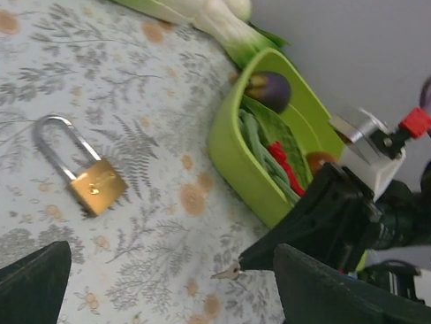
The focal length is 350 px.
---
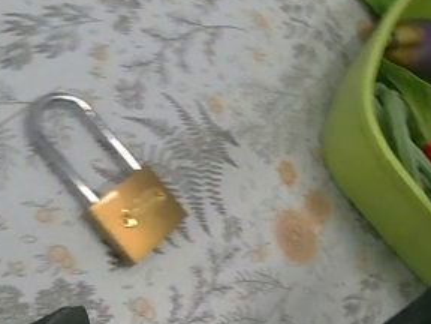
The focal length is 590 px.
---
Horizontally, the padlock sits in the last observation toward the left.
